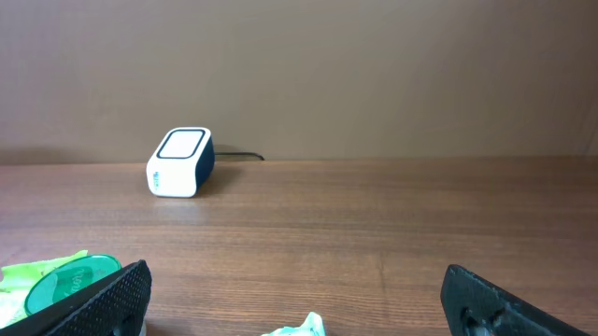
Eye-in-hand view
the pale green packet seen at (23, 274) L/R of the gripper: left
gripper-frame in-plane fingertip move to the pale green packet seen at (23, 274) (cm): left by 29.0; down by 16.6
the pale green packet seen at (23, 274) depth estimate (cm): 31.9
